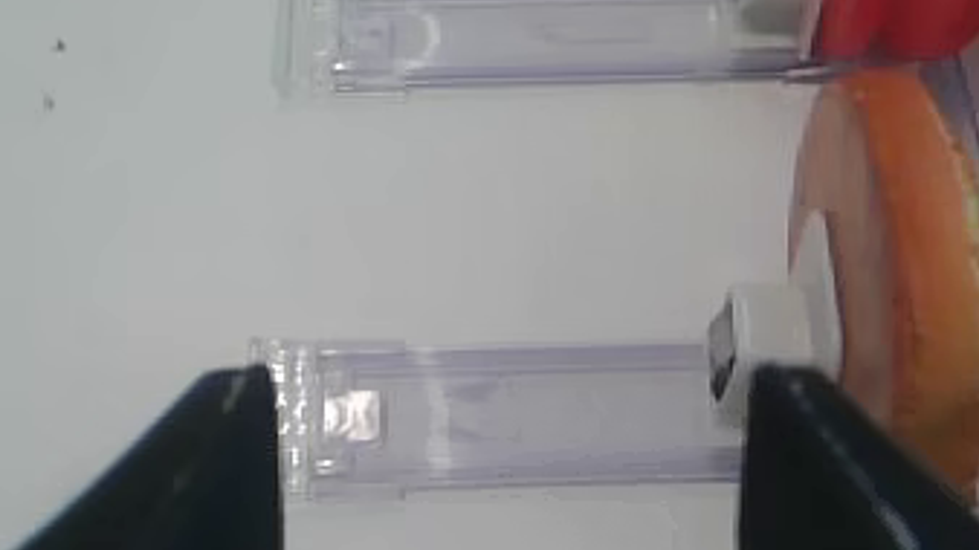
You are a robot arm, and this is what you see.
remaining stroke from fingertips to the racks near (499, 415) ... 7.1 inches
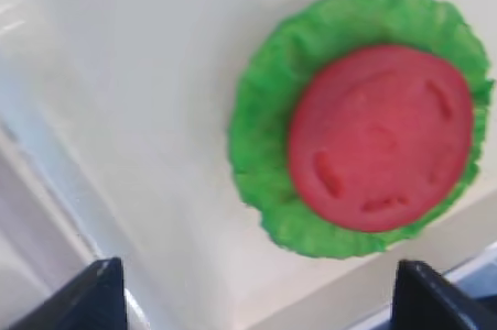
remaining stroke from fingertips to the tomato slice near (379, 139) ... 3.8 inches
